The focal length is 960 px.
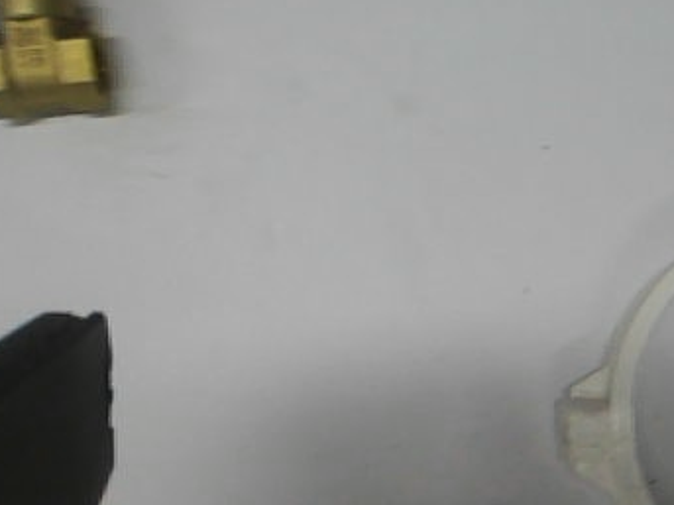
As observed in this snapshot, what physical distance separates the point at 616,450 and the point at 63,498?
0.196m

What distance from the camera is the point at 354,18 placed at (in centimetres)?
31.0

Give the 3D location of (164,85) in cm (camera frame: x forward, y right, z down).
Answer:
(30.7, -5.4, -5.3)

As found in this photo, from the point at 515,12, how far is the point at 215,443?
162 millimetres

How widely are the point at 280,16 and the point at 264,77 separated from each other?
0.071 ft

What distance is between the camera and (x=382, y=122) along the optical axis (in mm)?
303

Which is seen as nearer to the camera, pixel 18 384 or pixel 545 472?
pixel 18 384

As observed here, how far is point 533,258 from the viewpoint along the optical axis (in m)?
0.292

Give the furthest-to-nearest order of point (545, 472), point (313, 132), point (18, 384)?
point (313, 132)
point (545, 472)
point (18, 384)

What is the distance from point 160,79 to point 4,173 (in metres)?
0.053

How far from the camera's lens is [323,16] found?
310mm

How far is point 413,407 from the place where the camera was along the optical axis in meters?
0.286

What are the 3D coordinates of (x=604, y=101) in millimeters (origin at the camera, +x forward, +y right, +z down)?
(301, 86, -48)

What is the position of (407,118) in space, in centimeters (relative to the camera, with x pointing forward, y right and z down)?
(30.3, 2.2, -4.2)

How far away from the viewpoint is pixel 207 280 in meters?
0.295

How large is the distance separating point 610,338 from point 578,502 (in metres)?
0.047

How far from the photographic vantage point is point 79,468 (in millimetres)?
100

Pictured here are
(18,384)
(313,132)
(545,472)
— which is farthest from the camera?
(313,132)

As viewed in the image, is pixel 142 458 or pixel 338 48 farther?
pixel 338 48

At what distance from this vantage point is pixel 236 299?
0.294m

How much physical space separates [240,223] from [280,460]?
0.230ft

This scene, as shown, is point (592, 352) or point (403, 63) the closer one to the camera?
point (592, 352)

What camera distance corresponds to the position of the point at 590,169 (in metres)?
0.297
